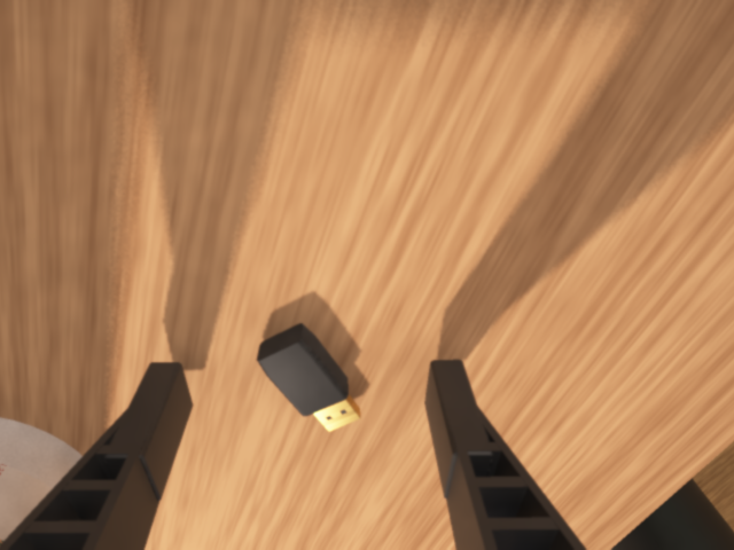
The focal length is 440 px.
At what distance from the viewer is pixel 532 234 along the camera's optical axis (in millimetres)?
121

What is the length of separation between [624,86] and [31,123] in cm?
13.4

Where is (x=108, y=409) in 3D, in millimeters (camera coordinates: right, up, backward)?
(-86, -45, -142)

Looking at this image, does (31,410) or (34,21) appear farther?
(31,410)

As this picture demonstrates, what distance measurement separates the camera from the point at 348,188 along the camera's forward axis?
0.362 ft

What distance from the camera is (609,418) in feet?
0.528

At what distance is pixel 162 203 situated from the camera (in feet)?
0.355

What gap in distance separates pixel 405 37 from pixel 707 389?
0.150m

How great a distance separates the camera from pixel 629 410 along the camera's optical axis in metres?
0.159

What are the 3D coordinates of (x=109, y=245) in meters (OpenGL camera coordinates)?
(-0.068, 0.008, -0.113)

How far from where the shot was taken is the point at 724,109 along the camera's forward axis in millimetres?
108

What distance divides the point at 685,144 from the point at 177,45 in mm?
119

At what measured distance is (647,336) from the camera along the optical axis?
142mm

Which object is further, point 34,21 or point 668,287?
point 668,287

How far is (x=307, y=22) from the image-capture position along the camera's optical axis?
0.091 meters

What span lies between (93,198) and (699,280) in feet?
0.542

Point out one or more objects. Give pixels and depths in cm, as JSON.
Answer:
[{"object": "plug", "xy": [307, 376], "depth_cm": 12.8}]
